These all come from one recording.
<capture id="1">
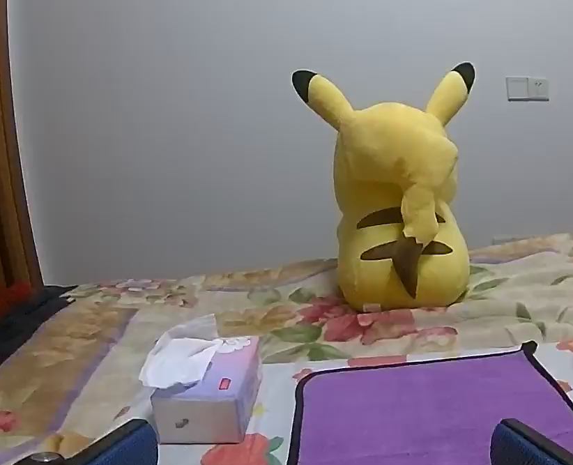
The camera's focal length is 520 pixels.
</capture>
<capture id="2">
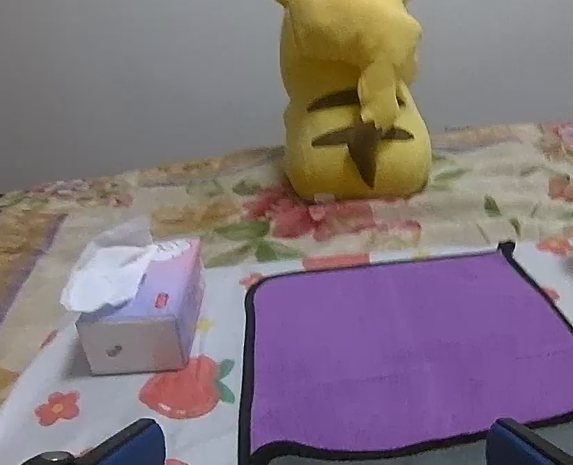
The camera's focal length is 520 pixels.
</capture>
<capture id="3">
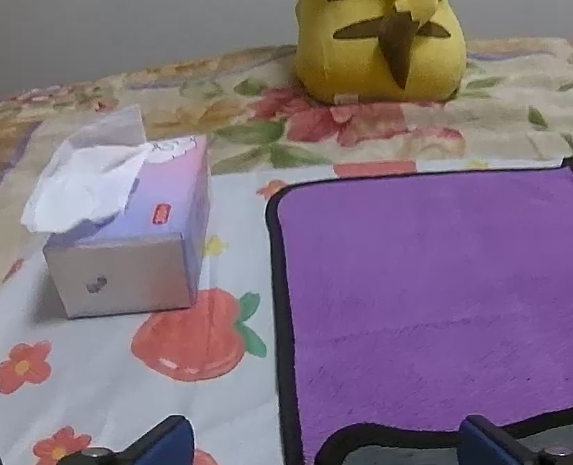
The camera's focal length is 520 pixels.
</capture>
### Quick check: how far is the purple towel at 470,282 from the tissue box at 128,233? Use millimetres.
210

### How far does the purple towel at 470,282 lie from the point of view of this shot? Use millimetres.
312

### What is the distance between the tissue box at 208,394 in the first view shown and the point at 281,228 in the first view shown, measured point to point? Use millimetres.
1422

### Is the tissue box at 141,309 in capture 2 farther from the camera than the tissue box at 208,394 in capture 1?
No

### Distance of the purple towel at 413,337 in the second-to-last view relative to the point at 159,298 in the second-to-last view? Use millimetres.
215

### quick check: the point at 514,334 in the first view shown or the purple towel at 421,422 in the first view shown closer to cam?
purple towel at 421,422 in the first view shown

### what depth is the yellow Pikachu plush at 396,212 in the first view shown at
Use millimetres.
846

